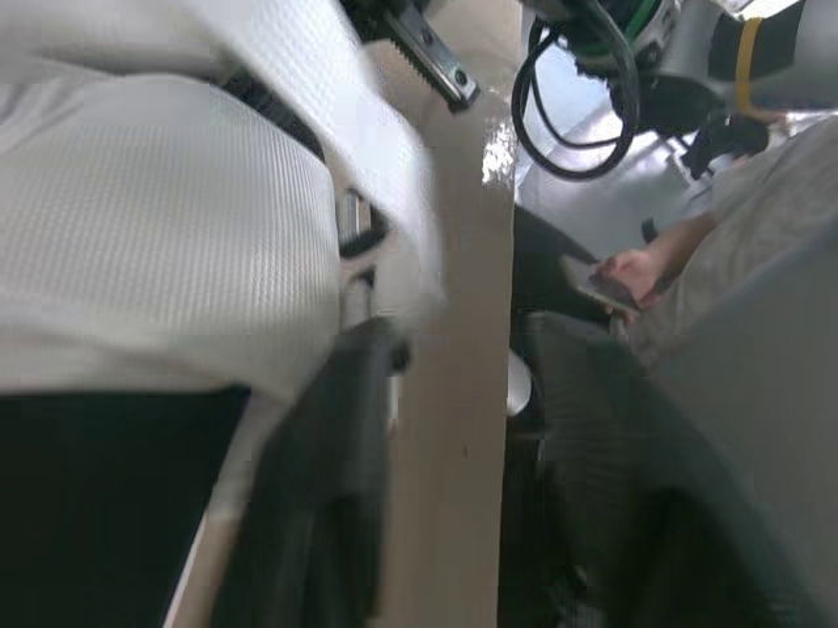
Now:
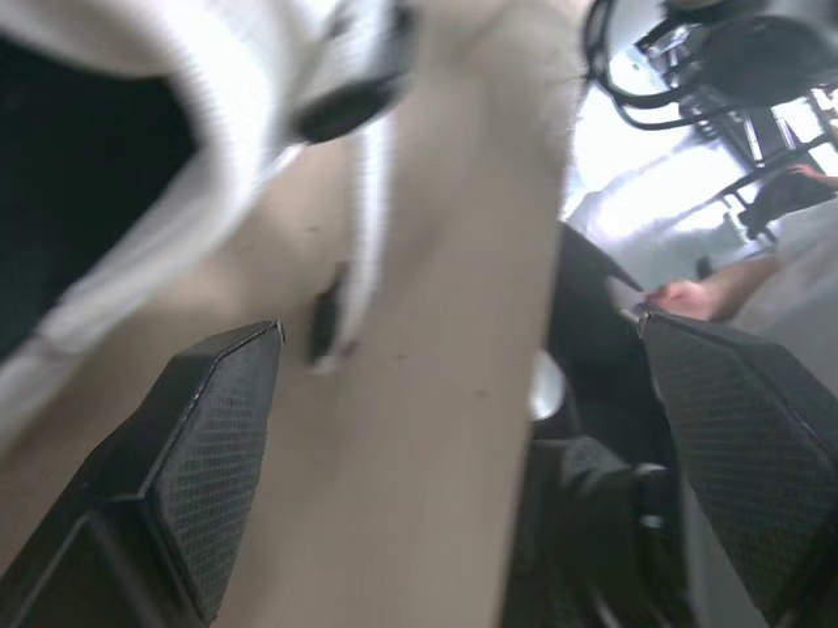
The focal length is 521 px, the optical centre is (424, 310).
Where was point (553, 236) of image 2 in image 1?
[505, 291]
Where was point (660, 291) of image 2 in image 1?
[609, 262]
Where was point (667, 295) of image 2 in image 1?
[615, 265]
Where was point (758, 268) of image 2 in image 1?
[696, 227]
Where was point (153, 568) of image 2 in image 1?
on the gripper
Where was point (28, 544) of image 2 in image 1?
on the gripper
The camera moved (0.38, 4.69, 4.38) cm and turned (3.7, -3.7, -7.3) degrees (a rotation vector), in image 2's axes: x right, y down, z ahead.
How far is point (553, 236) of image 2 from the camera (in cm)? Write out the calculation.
Match in image 1: (505, 291)
Lens distortion: small
Corrected for the turn = (505, 291) rotated by (-3.7, 3.7, 7.3) degrees = (539, 337)
Disparity in y = 337 - 236 = 101 px
Pixels from centre = 337 - 310 = 27 px
Depth = (focal length * move down - pixels from centre * move ahead) / disparity = (521 * 4.69 - 27 * 4.38) / 101 = (2443.49 - 118.26) / 101 = 2325.23 / 101 = 23.0 cm
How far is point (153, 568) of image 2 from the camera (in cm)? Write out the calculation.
Match in image 1: it moves with the camera, so can't triangulate
Depth: about 5.9 cm
